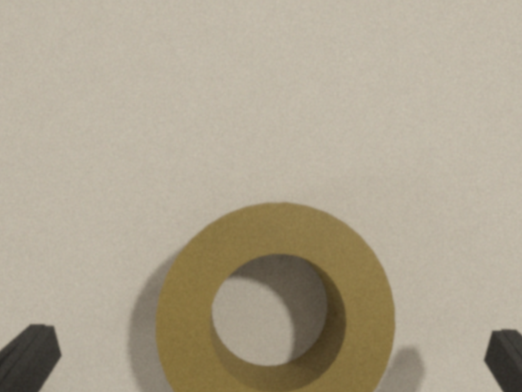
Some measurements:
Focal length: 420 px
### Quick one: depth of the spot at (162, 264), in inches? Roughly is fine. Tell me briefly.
The distance between the lens and the spot at (162, 264) is 4 in.

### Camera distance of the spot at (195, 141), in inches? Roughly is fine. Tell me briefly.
The spot at (195, 141) sits 5 in from the camera.

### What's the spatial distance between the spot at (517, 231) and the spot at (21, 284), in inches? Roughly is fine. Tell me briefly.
The distance from the spot at (517, 231) to the spot at (21, 284) is 5 in.

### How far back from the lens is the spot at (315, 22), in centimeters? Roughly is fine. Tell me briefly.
The spot at (315, 22) is at a depth of 12 cm.

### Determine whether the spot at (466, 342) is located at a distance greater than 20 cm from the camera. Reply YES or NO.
NO

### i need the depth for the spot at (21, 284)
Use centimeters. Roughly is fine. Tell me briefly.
Seen from the camera, the spot at (21, 284) lies at a depth of 11 cm.

